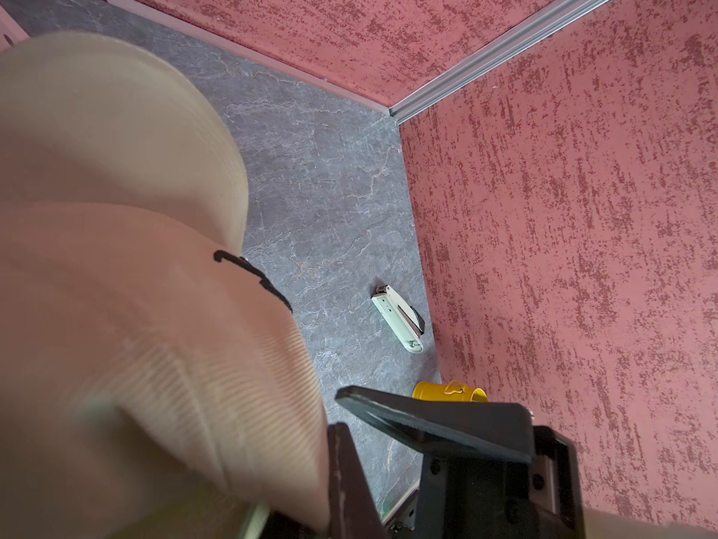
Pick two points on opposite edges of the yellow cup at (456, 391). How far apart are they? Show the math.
True span ~ 12.8 cm
Edges: (414, 390), (484, 392)
Span in pixels = sqrt((484 - 414)**2 + (392 - 390)**2) = 70 px
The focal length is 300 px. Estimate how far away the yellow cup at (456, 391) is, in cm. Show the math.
Distance = focal length * true span / span in pixels = 300 * 12.8 / 70 = 54.9 cm
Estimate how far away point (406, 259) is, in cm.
66.4
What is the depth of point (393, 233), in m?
0.644
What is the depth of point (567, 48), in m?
0.522
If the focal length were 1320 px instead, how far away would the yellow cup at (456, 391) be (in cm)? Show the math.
Distance = focal length * true span / span in pixels = 1320 * 12.8 / 70 = 241.4 cm
